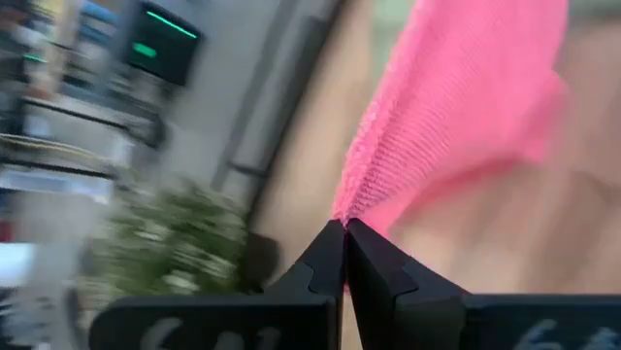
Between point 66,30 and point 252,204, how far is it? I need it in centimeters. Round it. approx 258 cm
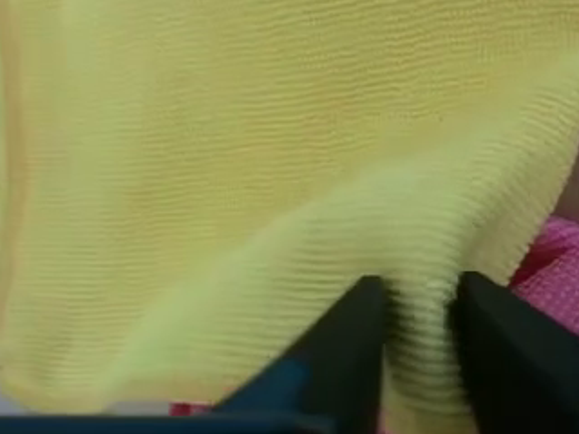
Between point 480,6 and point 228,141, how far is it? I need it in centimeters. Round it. approx 7 cm
